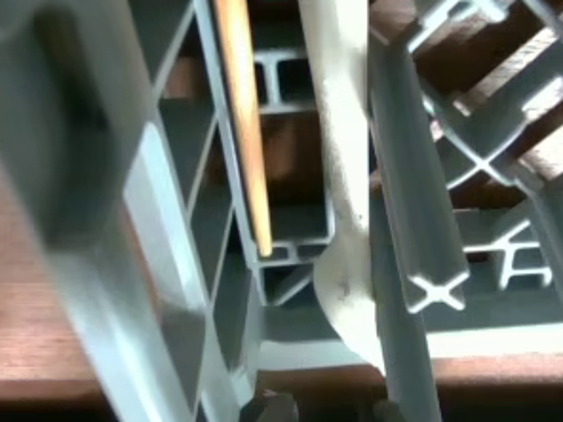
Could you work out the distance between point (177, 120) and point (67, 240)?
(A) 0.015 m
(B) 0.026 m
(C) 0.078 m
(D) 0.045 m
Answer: (C) 0.078 m
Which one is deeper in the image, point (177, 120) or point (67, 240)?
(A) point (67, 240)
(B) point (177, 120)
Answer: (B) point (177, 120)
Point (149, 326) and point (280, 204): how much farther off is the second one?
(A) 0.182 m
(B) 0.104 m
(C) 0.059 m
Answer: (B) 0.104 m
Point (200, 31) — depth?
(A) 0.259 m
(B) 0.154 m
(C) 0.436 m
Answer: (B) 0.154 m
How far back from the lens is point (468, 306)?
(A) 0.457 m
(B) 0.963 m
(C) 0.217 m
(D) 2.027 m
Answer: (C) 0.217 m
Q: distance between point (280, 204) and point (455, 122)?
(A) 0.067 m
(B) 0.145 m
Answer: (A) 0.067 m
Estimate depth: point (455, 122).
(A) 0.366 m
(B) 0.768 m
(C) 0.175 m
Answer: (C) 0.175 m
